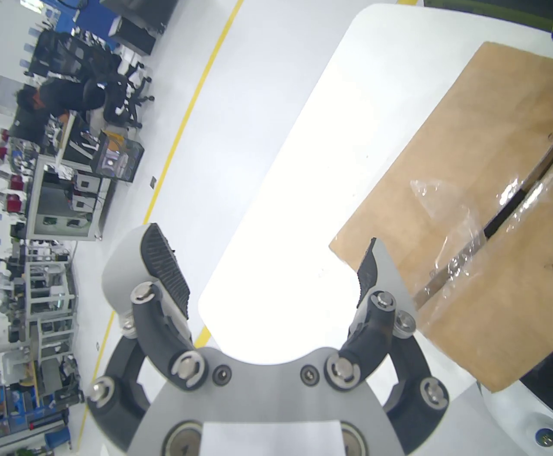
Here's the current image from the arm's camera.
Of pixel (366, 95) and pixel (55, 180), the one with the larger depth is pixel (55, 180).
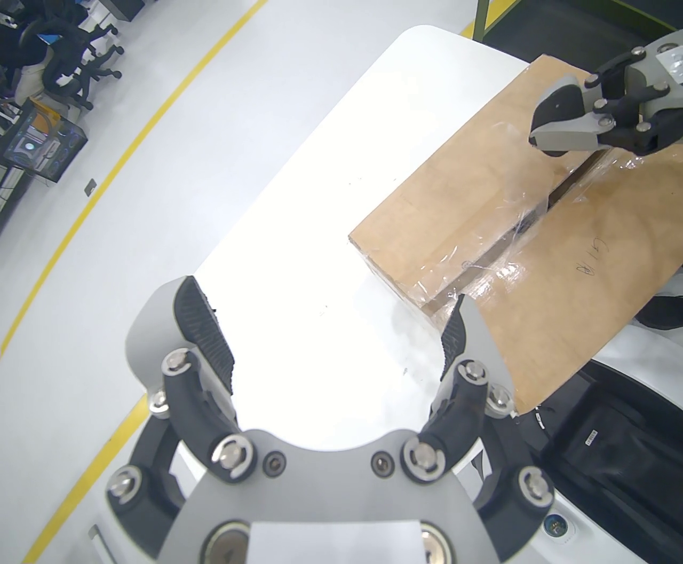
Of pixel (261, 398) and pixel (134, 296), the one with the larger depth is pixel (134, 296).
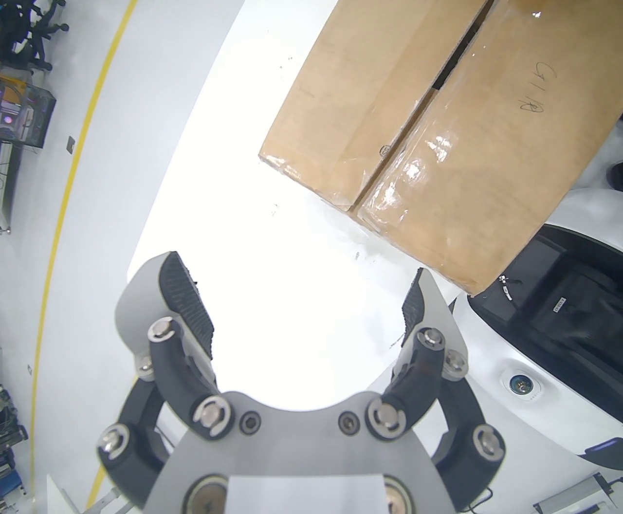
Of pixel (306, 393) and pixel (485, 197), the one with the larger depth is pixel (306, 393).
